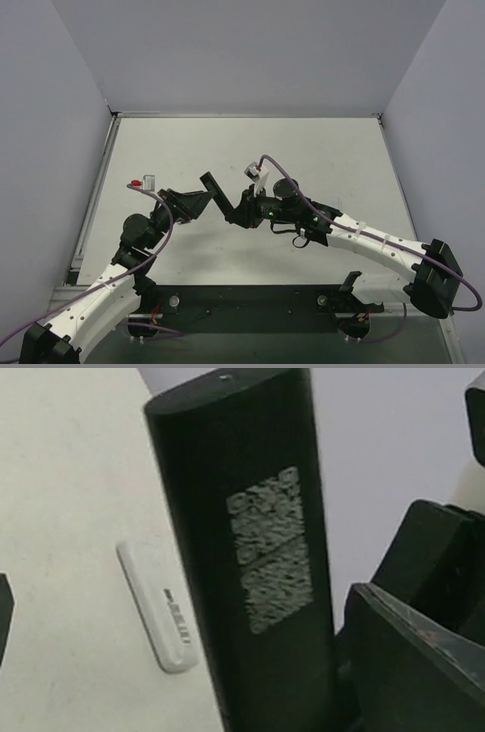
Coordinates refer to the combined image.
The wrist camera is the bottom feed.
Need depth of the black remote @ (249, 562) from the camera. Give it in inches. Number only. 5.8
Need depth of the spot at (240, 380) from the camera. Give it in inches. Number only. 5.0
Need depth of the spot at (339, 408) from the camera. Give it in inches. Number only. 32.9
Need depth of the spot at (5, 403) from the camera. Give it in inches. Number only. 22.5
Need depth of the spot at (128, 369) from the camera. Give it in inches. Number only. 34.5
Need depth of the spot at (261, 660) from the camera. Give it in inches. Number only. 6.5
